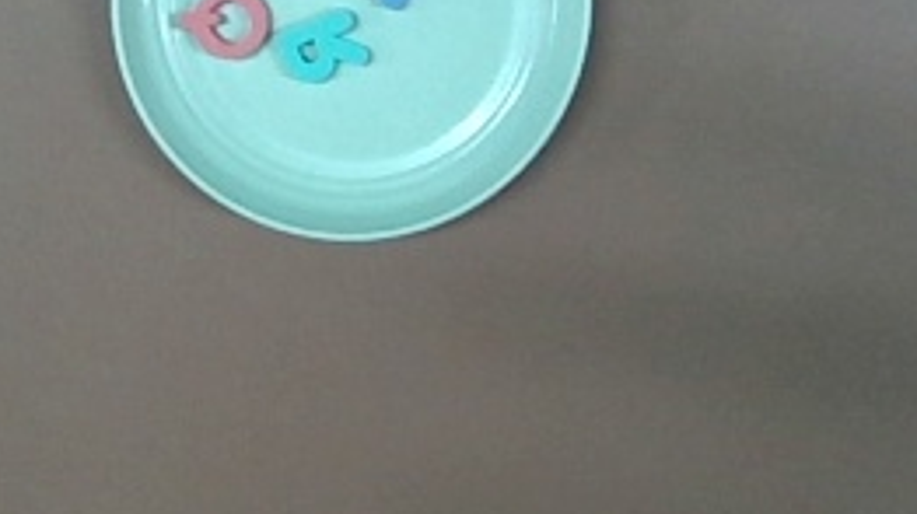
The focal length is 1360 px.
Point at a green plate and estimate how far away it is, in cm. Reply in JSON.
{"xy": [243, 148], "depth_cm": 59.3}
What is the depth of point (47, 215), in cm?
61.0
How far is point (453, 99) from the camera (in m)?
0.588
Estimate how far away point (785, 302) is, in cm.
60.0
